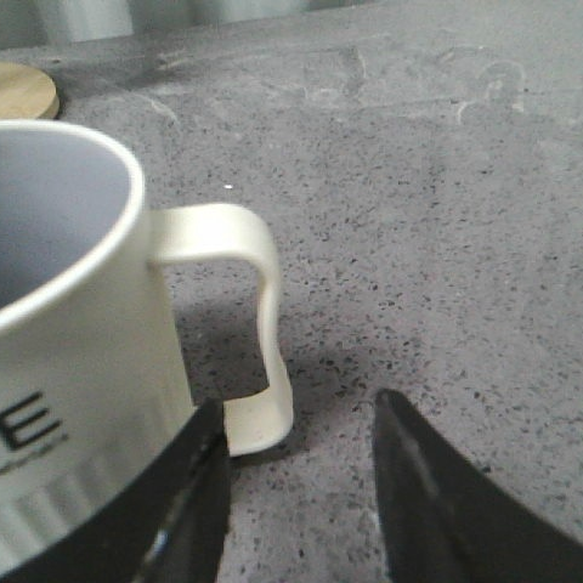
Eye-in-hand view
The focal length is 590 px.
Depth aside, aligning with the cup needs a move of 1.7 inches left and 0.8 inches up.
